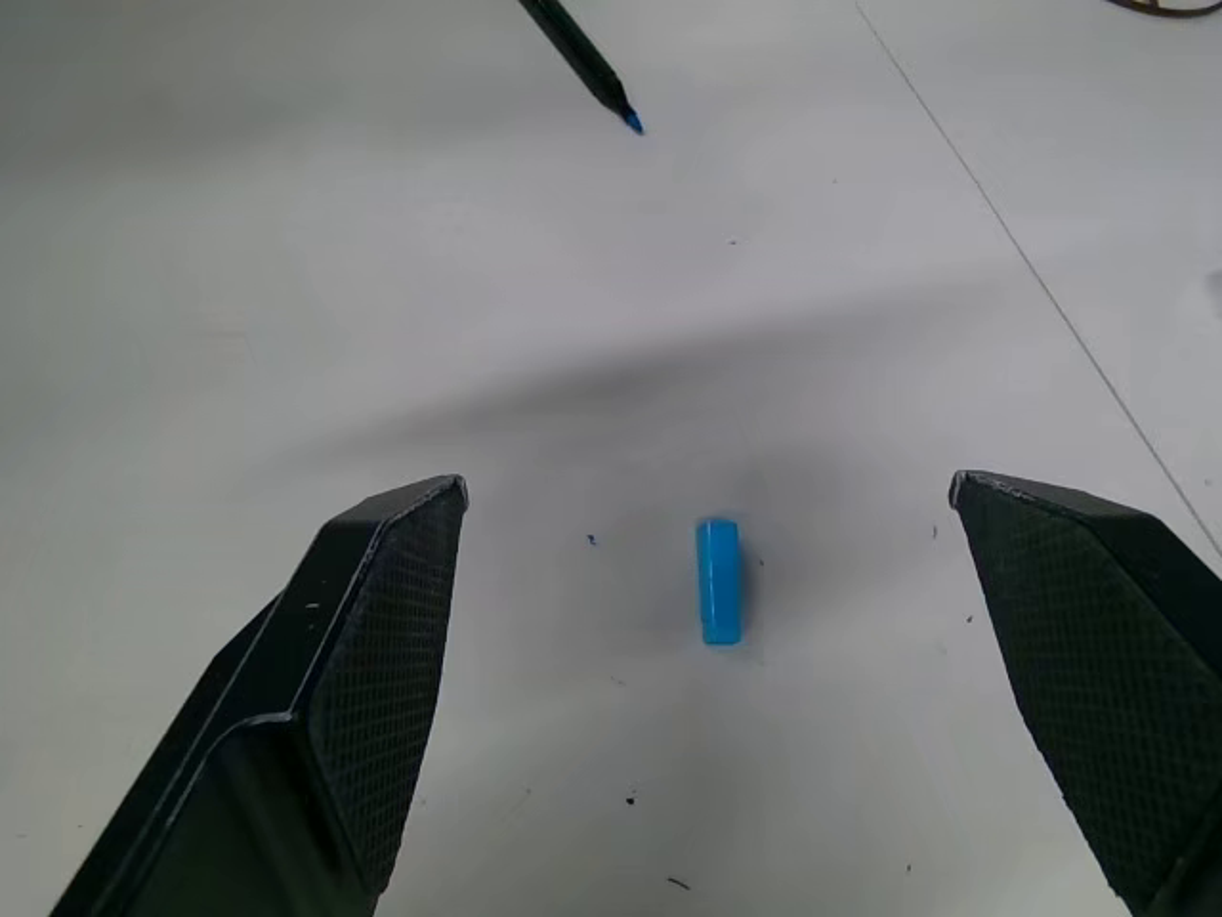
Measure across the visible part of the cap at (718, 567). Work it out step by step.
Real span ≈ 3.6 cm
Endpoints: (718, 520), (718, 646)
Span in the image = 646 - 520 = 126 px
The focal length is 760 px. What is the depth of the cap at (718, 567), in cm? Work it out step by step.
Distance from the camera = focal length * real span / span in the image = 760 * 3.6 / 126 = 21.7 cm
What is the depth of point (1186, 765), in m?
0.061
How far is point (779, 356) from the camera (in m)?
0.254
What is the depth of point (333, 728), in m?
0.061
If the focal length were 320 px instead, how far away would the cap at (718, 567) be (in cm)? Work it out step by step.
Distance from the camera = focal length * real span / span in the image = 320 * 3.6 / 126 = 9.1 cm
